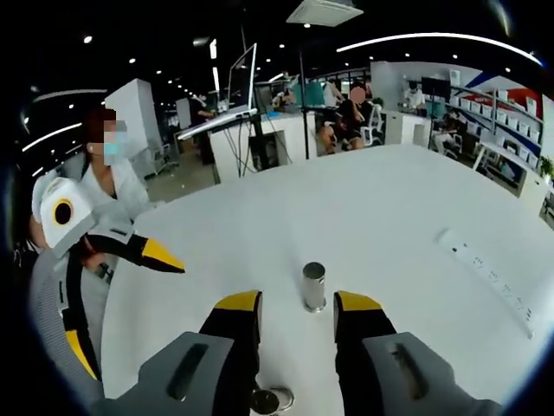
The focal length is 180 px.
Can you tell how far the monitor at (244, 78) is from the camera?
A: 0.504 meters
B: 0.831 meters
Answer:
A
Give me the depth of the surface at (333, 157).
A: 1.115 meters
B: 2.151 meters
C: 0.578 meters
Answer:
C
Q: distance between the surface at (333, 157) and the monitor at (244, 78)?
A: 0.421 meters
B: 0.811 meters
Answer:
A
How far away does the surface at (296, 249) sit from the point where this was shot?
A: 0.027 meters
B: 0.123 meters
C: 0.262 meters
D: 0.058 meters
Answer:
C
